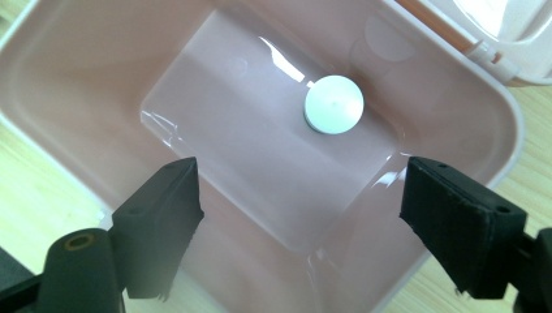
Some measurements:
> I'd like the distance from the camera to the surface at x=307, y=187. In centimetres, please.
Roughly 25.2 centimetres.
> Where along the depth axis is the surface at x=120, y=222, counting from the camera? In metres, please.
Roughly 0.065 metres.
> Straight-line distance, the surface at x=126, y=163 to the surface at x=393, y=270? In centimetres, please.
Roughly 16.9 centimetres.
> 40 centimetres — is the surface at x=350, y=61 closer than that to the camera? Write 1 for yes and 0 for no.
1
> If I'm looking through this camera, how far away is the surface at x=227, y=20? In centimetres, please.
Roughly 25.0 centimetres.
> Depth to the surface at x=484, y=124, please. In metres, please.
Roughly 0.137 metres.
